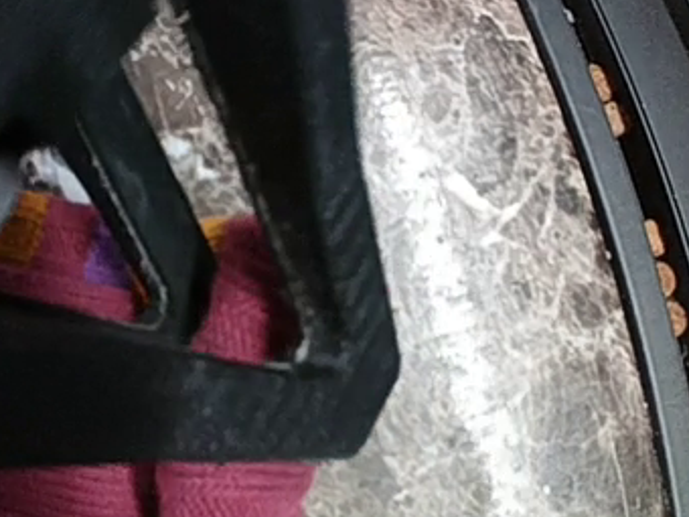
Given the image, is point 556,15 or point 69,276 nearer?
point 69,276

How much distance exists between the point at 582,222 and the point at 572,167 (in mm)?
11

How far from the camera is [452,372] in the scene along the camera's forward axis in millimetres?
126

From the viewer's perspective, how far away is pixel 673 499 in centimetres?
12.6

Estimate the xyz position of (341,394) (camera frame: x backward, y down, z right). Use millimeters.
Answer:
(-81, 16, 0)

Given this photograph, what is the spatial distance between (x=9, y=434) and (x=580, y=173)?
123 millimetres

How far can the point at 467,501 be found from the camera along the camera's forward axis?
0.122 meters

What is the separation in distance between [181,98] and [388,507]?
0.283 ft

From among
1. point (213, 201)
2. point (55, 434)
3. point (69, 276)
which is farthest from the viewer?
point (213, 201)

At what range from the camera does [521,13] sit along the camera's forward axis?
145 millimetres

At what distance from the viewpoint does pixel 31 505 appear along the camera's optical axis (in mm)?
104

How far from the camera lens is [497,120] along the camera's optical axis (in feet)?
0.452

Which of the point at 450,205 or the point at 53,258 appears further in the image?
the point at 450,205

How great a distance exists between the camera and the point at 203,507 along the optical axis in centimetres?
8.8

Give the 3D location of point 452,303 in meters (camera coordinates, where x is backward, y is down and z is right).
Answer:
(-0.129, 0.008, 0.020)

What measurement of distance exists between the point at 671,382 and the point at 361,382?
81 millimetres

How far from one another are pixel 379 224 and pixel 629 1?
84 mm

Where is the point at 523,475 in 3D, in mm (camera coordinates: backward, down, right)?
(-124, 40, 34)

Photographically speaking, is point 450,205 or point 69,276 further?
point 450,205

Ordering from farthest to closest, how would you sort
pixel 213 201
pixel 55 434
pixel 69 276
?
pixel 213 201 > pixel 69 276 > pixel 55 434

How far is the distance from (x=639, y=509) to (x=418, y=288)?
64 millimetres

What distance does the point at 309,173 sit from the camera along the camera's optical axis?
0.208 ft

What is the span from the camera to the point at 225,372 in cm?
6.2
